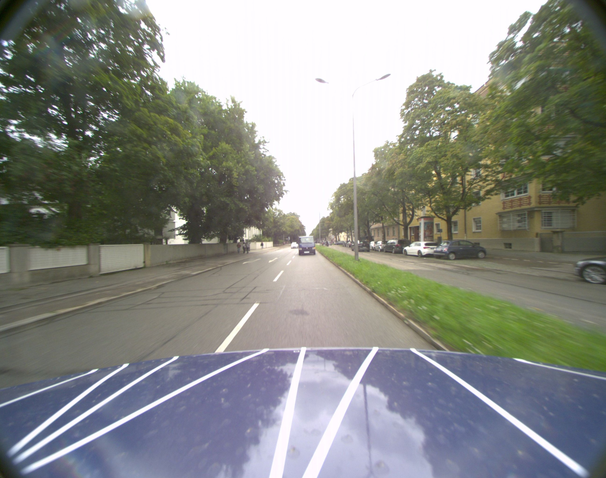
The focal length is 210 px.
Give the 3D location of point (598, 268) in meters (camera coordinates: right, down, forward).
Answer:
(9.91, 0.92, 7.17)

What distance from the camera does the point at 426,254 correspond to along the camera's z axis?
18.0 metres

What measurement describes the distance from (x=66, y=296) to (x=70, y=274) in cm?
291

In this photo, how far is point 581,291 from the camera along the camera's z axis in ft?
22.1

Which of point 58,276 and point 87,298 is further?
point 58,276

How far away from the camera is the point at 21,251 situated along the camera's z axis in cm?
764

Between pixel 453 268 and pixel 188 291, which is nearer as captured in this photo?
pixel 188 291

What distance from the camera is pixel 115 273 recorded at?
11447 millimetres

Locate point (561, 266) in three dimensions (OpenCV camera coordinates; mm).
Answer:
(13997, 1382, 11558)

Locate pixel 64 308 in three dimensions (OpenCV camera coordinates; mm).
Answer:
(-7003, 1950, 6206)

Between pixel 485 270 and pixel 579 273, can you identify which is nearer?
pixel 579 273

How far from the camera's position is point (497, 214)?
2186 cm

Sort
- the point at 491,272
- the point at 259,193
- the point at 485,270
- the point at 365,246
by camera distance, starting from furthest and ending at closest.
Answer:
the point at 365,246 → the point at 259,193 → the point at 485,270 → the point at 491,272

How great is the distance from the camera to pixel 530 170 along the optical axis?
9.09 metres

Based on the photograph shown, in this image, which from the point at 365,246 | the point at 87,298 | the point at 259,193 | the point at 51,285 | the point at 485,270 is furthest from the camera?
the point at 365,246

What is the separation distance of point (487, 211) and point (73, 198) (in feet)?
107

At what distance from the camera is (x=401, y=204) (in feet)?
97.0

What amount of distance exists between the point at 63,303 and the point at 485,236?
32343 millimetres

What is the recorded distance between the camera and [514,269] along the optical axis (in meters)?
11.6

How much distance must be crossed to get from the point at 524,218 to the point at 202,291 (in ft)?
88.6

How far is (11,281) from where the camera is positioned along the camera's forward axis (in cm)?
738

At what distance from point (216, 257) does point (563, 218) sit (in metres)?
32.5

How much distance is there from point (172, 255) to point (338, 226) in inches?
2291
